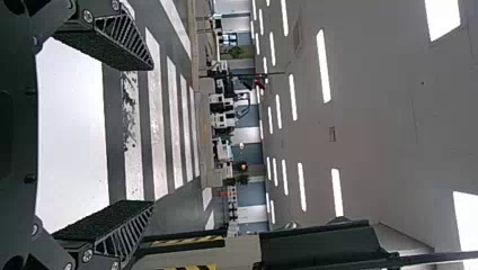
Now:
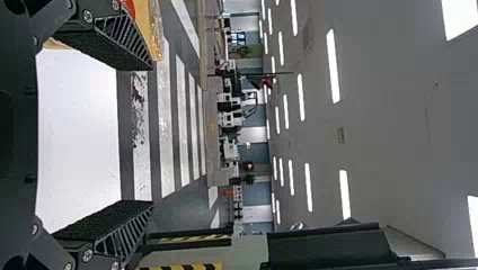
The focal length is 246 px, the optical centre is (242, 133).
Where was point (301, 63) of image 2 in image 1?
[292, 63]
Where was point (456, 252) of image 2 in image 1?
[443, 246]
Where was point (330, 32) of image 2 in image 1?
[320, 32]
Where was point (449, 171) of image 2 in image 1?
[435, 168]
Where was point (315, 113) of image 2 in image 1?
[307, 113]
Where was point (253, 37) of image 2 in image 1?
[244, 38]
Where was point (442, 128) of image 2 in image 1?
[428, 126]
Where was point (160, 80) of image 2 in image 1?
[151, 82]
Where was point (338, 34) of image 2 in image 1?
[328, 34]
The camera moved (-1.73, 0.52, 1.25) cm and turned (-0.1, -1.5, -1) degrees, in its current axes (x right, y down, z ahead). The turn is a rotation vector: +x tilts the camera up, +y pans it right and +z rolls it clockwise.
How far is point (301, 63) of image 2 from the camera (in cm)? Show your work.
In image 1: (292, 63)
Lens distortion: small
Corrected for the turn = (292, 63) rotated by (0.1, 1.5, 1) degrees = (300, 63)
Disparity in x = 300 − 301 = -1 px, too small to triangulate
Depth by eye ≈ 646.7 cm
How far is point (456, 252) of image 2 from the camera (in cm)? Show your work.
In image 1: (443, 246)
Lens distortion: small
Corrected for the turn = (443, 246) rotated by (0.1, 1.5, 1) degrees = (452, 252)
Disparity in x = 452 − 456 = -4 px, too small to triangulate
Depth by eye ≈ 195.4 cm
